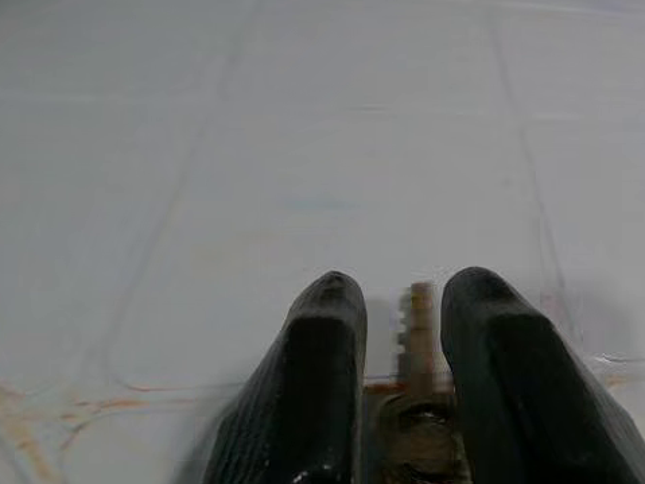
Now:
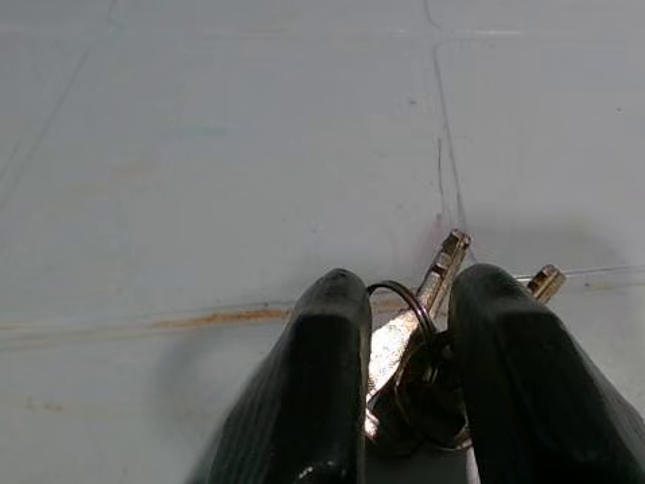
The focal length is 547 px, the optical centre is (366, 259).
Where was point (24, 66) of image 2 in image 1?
[155, 139]
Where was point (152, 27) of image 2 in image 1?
[264, 105]
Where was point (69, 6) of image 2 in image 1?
[190, 84]
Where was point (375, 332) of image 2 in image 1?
hidden
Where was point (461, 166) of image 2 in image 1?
[558, 246]
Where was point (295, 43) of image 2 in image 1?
[394, 123]
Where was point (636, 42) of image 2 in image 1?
out of view
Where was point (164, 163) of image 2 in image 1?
[286, 234]
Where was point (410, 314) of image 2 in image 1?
hidden
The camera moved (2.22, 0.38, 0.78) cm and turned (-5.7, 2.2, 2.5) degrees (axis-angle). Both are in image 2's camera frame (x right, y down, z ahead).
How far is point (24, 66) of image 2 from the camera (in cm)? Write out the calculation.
Same point in image 1: (155, 139)
Lens distortion: small
Corrected for the turn = (155, 139) rotated by (5.7, -2.2, -2.5) degrees = (118, 88)
Parallax in x = 118 - 24 = 94 px
Pixels from centre = 118 - 366 = -248 px
Depth = (focal length * move right - pixels from centre * move ahead) / parallax = (547 * 2.22 - (-248) * 0.78) / 94 = (1214.34 - (-193.44)) / 94 = 1407.78 / 94 = 15.0 cm
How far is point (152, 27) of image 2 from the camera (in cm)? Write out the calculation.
Same point in image 1: (264, 105)
Lens distortion: small
Corrected for the turn = (264, 105) rotated by (5.7, -2.2, -2.5) degrees = (230, 48)
Parallax in x = 230 - 152 = 78 px
Pixels from centre = 230 - 366 = -136 px
Depth = (focal length * move right - pixels from centre * move ahead) / parallax = (547 * 2.22 - (-136) * 0.78) / 78 = (1214.34 - (-106.08)) / 78 = 1320.42 / 78 = 16.9 cm
